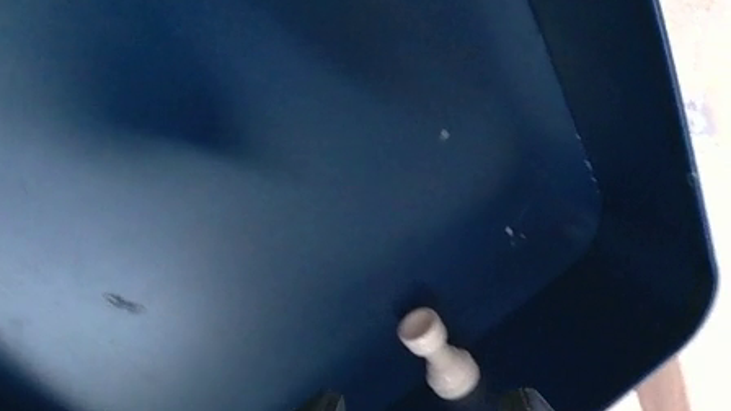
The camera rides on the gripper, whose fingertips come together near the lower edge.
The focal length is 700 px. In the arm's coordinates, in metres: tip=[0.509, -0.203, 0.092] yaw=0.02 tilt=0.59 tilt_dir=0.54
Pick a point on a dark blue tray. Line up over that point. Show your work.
Dark blue tray: pixel (190, 123)
Spot straight below the gripper: (314, 259)
Error right in the picture ≈ -0.026 m
Error up in the picture ≈ 0.044 m
Picture right, in the arm's axes = (cos(yaw), sin(yaw)) = (cos(0.02), sin(0.02)) = (1.000, 0.020)
Picture up, in the arm's axes = (-sin(yaw), cos(yaw)) = (-0.020, 1.000)
Move = error right × picture right + error up × picture up = -0.026 × (1.000, 0.020) + 0.044 × (-0.020, 1.000) = (-0.027, 0.043) m
New position = tip + move = (0.509, -0.203) + (-0.027, 0.043) = (0.482, -0.160) m
Length of the move = √((-0.027)² + 0.043²) = 0.051 m
Lined up already (within 0.02 m)? 0.051 ≥ 0.02, so no
